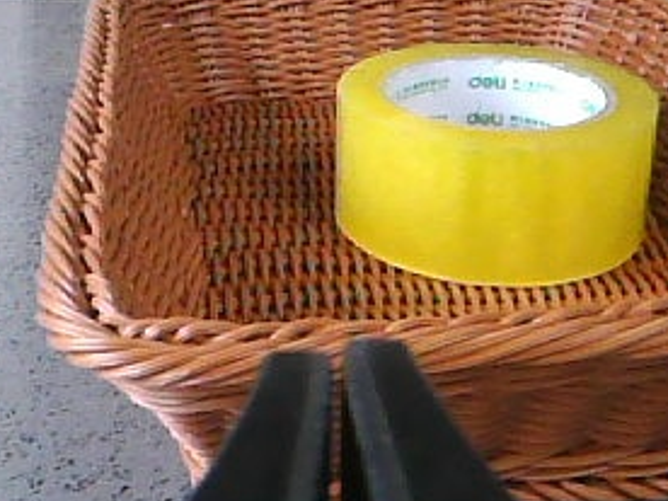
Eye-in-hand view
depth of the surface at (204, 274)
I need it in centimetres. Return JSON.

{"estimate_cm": 39.1}

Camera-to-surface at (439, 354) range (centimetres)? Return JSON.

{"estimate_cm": 24.3}

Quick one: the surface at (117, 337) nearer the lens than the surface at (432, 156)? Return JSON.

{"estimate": true}

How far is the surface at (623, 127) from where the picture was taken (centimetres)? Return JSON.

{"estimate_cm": 37.9}

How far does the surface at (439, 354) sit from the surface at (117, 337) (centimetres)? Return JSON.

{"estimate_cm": 6.5}

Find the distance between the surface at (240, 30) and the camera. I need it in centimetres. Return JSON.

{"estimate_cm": 53.4}

